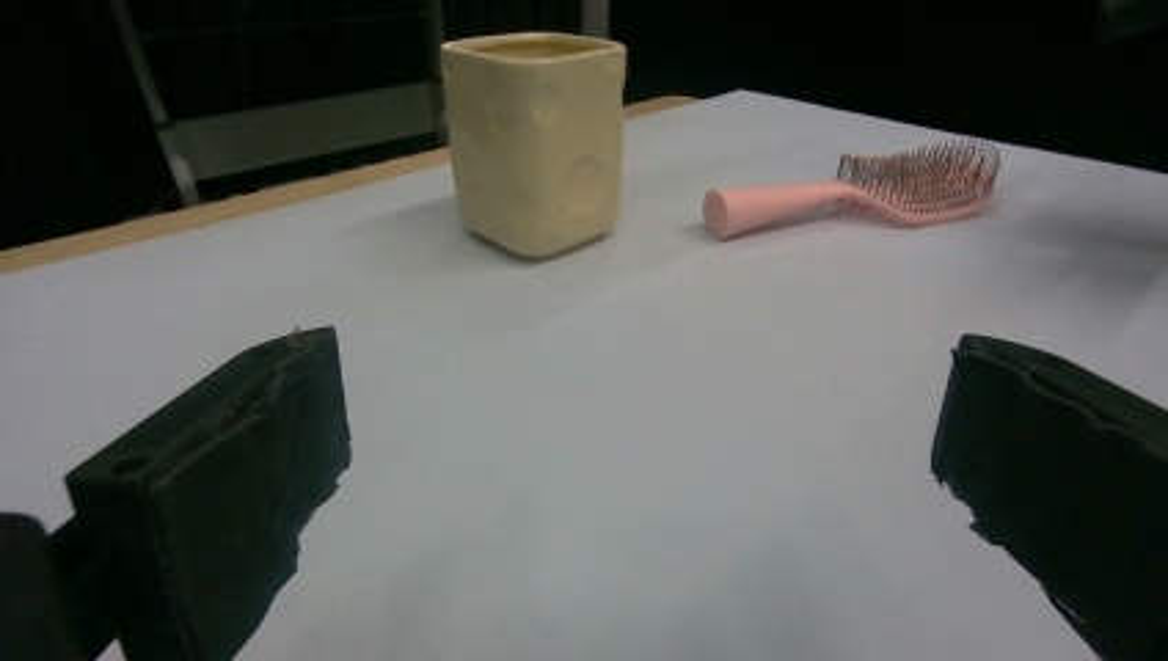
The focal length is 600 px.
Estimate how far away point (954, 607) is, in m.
0.174
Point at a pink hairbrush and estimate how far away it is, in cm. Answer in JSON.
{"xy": [926, 185], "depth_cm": 41.2}
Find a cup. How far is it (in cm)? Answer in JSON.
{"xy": [533, 84], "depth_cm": 29.0}
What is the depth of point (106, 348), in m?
0.274
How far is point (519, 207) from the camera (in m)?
0.328
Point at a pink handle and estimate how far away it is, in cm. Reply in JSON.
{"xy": [739, 210], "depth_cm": 36.6}
